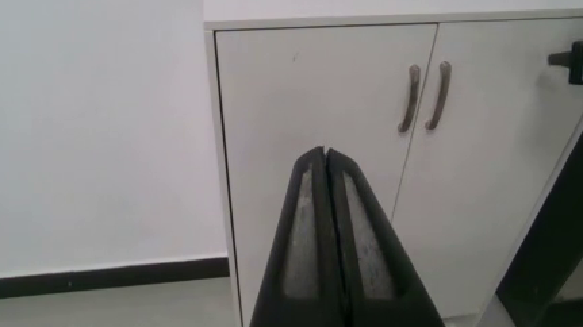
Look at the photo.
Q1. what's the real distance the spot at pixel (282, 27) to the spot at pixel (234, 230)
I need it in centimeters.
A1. About 28.0 cm.

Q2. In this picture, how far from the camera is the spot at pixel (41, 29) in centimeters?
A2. About 66.5 cm.

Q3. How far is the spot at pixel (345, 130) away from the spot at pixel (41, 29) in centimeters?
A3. About 48.5 cm.

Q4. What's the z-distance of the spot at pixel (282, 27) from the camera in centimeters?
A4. About 44.1 cm.

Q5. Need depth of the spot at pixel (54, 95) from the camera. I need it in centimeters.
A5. About 73.1 cm.

